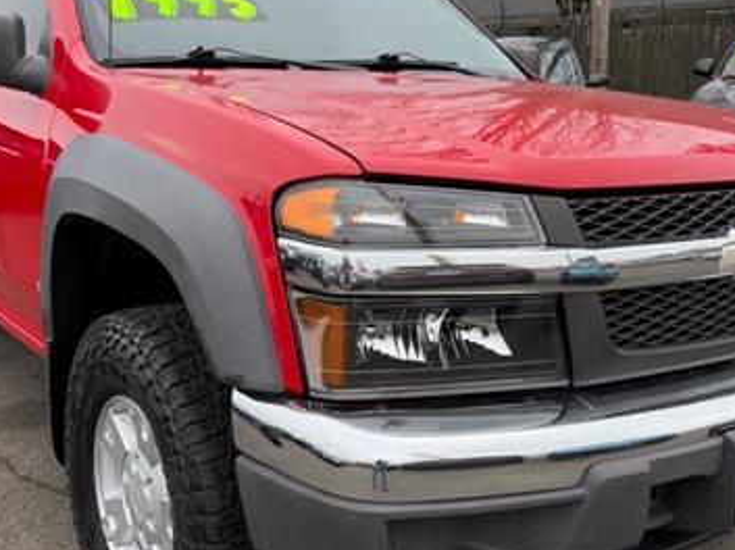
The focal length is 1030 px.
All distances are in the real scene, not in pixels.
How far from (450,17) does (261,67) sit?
1.10 meters

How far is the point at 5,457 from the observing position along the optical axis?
3.68m

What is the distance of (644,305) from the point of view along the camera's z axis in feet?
6.63

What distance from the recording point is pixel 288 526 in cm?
183

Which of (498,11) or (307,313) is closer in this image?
(307,313)

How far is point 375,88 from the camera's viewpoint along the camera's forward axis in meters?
2.57

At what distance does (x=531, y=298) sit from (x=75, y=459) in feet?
4.13

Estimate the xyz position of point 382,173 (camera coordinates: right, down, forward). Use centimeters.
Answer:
(3, -18, 185)

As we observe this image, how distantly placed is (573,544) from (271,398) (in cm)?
60

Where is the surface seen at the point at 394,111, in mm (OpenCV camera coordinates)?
(59, -357, 2249)

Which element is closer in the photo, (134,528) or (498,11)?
(134,528)

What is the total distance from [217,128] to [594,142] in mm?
769

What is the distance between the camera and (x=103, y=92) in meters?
2.56

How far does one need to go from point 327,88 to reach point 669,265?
3.12 feet

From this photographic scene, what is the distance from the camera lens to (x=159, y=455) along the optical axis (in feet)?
7.09

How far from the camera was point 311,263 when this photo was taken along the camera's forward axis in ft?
5.93

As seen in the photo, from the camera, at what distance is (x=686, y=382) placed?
2098 millimetres

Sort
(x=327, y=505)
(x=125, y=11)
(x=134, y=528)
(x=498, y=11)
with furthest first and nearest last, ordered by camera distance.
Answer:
(x=498, y=11) → (x=125, y=11) → (x=134, y=528) → (x=327, y=505)

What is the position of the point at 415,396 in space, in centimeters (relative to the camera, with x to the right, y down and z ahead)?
(9, 22, 185)

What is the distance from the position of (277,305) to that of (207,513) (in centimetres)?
46

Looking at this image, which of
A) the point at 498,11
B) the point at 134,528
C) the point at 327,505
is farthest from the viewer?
the point at 498,11

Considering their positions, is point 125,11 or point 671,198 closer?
point 671,198

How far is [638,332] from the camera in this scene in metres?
2.02
